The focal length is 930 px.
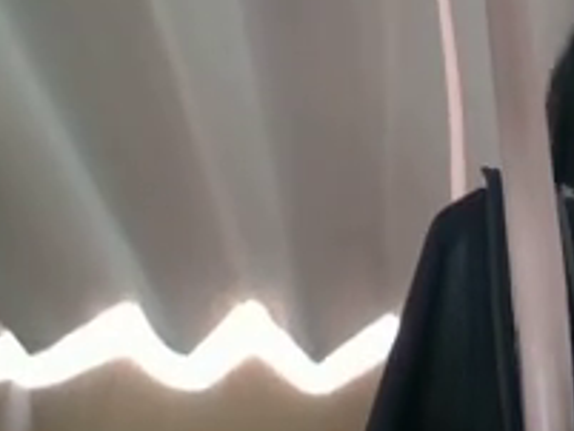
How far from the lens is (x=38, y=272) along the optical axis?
3.701ft

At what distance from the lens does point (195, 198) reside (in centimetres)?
97.8

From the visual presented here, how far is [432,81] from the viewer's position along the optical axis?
0.809 metres

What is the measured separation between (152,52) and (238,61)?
7.0 centimetres

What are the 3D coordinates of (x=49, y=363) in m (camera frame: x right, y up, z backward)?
(-0.287, -0.187, -1.213)

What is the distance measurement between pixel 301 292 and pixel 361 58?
1.385 feet

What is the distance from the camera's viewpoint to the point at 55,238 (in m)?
1.062

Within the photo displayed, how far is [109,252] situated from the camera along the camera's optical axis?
109.5 centimetres

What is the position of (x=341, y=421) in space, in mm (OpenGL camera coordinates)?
(69, -256, -1145)

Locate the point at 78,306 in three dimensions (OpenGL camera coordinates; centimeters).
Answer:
(-24.8, -11.5, -119.7)

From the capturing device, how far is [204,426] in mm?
1154

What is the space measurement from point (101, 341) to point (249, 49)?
55.2 cm

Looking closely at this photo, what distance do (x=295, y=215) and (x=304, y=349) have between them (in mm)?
238

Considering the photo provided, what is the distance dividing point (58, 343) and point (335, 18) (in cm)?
64.9

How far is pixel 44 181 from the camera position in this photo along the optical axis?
977 millimetres

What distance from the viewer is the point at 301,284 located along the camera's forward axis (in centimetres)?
113.8

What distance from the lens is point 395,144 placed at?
88.8cm
